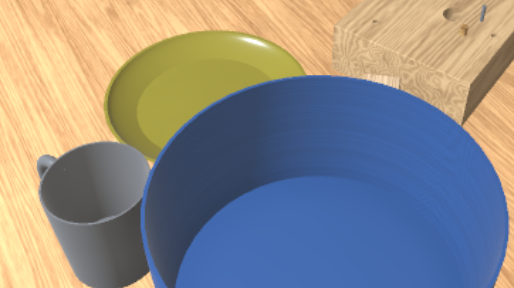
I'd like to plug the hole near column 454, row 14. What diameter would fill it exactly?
26 millimeters.
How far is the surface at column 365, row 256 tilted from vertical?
90 deg.
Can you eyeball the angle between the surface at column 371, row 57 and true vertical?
0 deg.
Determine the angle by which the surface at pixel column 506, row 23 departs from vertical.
89 deg.
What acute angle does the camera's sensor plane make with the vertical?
47 deg.
